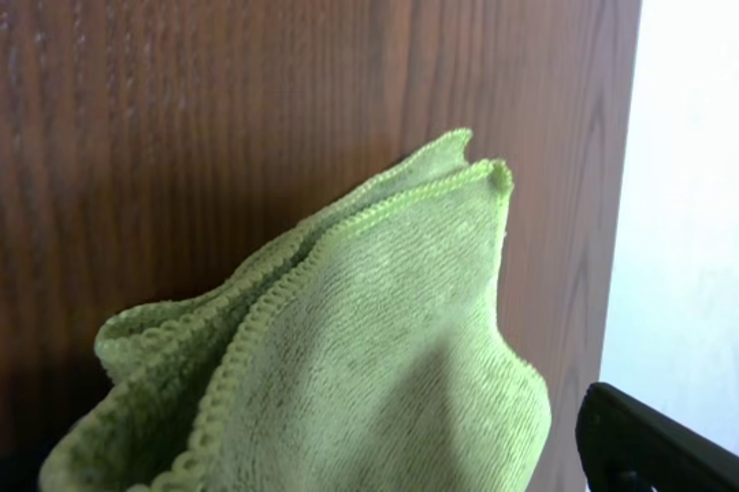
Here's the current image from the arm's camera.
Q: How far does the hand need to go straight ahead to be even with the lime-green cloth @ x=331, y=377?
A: About 2.3 centimetres.
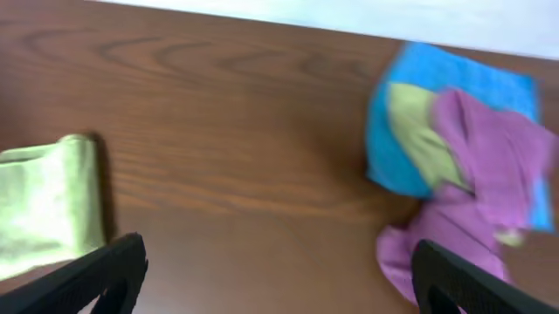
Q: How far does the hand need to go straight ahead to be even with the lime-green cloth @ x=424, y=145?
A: About 32.9 centimetres.
